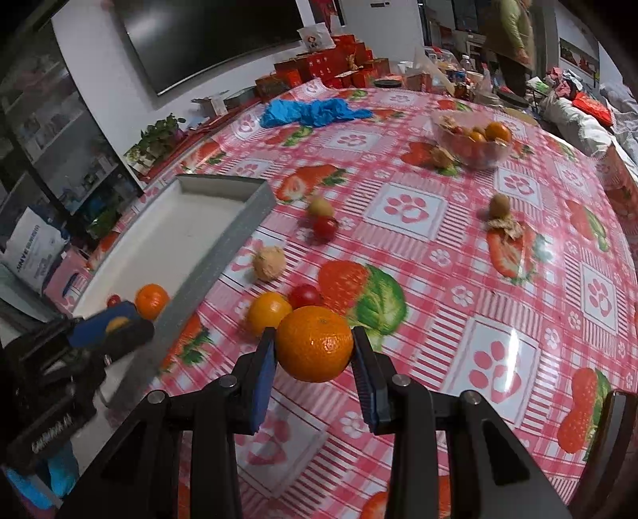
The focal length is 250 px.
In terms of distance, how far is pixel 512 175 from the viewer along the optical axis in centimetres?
22.9

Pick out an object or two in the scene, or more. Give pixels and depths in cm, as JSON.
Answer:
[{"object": "red tomato", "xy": [325, 228], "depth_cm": 22.0}, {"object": "greenish fruit", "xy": [320, 207], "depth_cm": 23.0}, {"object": "yellow-orange fruit", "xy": [268, 312], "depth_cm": 16.9}, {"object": "papery husked fruit", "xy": [270, 262], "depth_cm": 20.4}]

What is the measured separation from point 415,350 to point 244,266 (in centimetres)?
17.3

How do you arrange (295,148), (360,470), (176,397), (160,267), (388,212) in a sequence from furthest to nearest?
(295,148) → (160,267) → (388,212) → (360,470) → (176,397)

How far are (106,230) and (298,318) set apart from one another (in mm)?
1634

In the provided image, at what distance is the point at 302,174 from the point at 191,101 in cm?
182.5

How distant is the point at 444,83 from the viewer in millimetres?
470

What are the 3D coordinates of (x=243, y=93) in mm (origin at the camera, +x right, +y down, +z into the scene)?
(-548, -1434, 1517)

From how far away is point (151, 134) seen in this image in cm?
121.3

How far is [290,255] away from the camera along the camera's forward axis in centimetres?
23.2

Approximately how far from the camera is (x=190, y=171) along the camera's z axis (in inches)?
14.87

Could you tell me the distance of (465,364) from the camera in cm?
14.0

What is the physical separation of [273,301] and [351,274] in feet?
0.233

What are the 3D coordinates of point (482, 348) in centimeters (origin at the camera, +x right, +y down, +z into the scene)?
(12.4, 5.5, 14.2)

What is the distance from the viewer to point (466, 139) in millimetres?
214

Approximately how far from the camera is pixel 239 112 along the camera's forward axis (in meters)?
1.521

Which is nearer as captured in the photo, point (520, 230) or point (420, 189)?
point (520, 230)

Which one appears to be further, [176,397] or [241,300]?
[241,300]
